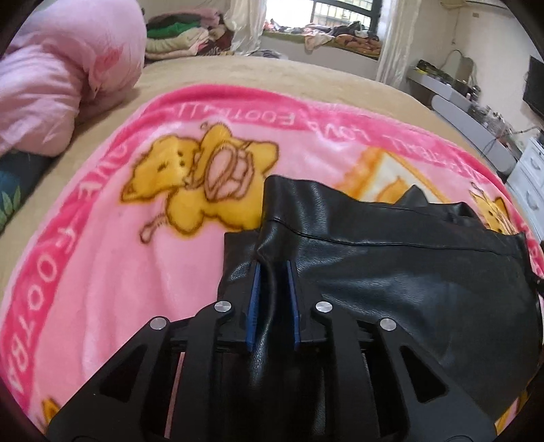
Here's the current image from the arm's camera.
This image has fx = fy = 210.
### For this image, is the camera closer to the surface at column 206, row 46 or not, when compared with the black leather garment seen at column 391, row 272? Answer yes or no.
No.

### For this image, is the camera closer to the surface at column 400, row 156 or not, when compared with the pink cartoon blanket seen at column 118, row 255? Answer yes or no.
No.

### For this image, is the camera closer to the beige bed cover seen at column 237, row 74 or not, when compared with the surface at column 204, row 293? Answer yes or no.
No.

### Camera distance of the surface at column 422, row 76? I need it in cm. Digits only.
152.1

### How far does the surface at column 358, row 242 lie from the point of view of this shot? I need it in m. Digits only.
0.140

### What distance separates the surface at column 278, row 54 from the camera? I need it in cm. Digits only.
175.5

